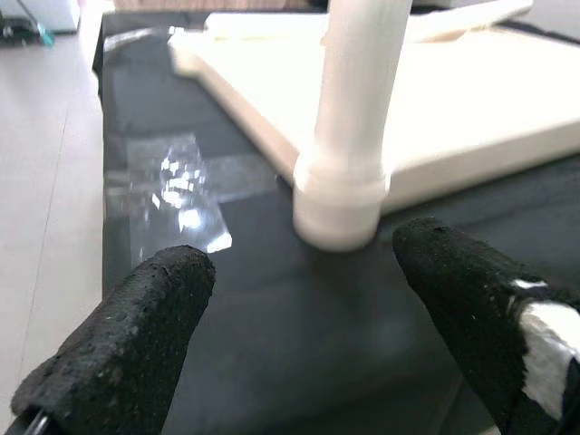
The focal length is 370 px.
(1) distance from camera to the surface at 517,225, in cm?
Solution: 26.5cm.
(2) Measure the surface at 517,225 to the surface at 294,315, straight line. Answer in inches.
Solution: 7.2in.
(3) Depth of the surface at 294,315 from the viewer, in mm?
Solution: 189mm.
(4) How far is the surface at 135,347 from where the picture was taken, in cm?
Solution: 6.1cm.
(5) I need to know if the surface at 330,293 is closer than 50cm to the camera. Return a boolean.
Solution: True
